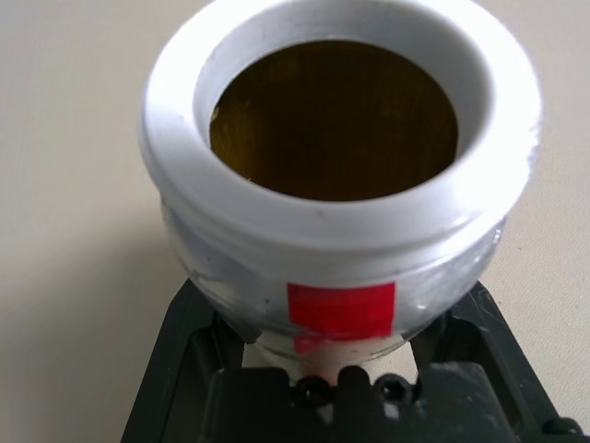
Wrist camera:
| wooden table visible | false |
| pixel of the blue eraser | not in this picture |
| the bottle near (341, 231) z distance from camera | 48 millimeters |
